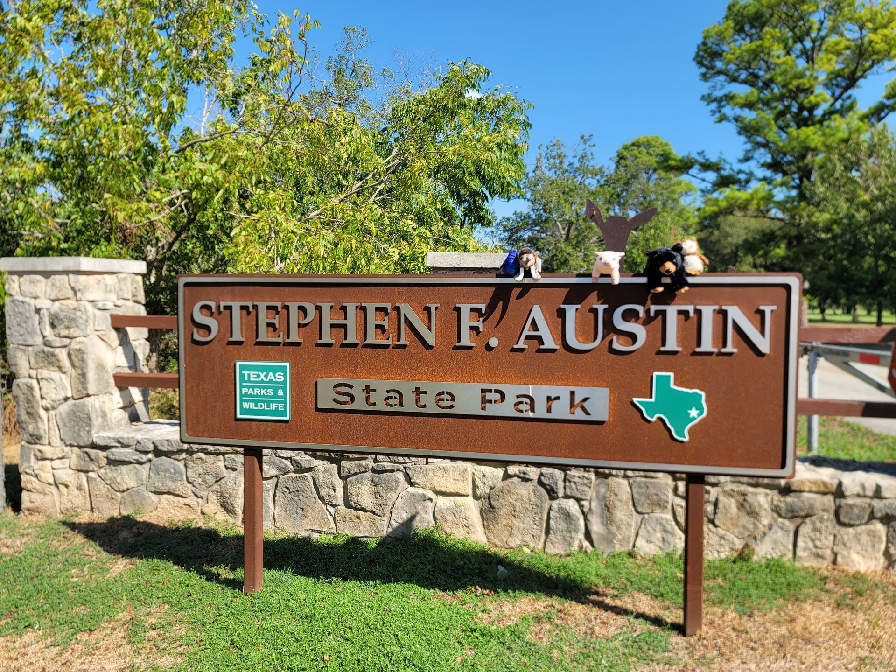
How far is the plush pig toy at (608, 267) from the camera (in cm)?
348.2
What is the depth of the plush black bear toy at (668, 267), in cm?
344.3
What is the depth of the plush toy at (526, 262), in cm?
364.6
